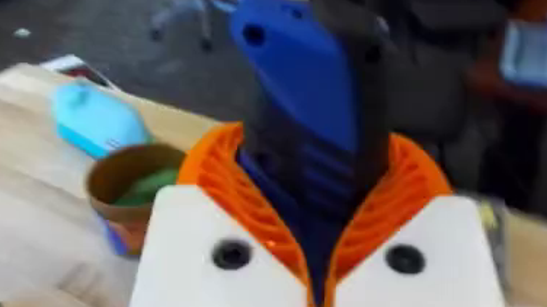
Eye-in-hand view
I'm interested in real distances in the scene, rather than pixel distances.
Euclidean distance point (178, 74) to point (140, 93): 26 centimetres
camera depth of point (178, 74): 297 centimetres
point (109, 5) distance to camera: 389 centimetres
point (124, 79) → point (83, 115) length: 215 centimetres
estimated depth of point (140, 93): 282 centimetres
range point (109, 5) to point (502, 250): 373 centimetres
